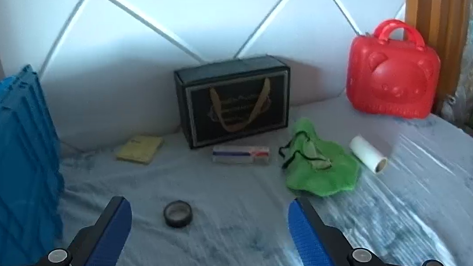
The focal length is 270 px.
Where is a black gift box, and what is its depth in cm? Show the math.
Location: (232, 106)
Opposite edges: (179, 110), (289, 89)
Size in pixels = sqrt((289 - 179)^2 + (110 - 89)^2) = 112 px
Actual size: about 28.6 cm
Depth = focal length * actual size / size in pixels = 270 * 28.6 / 112 = 68.9 cm
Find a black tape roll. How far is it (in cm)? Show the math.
Location: (177, 214)
Opposite edges: (164, 218), (192, 210)
Size in pixels = sqrt((192 - 164)^2 + (218 - 210)^2) = 29 px
Actual size: about 5.5 cm
Depth = focal length * actual size / size in pixels = 270 * 5.5 / 29 = 51.2 cm
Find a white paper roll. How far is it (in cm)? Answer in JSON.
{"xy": [368, 153], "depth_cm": 55.5}
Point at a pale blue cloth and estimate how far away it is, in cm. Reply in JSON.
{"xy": [415, 224], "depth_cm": 40.2}
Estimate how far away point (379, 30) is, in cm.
66.1
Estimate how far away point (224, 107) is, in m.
0.650
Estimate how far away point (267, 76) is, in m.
0.644
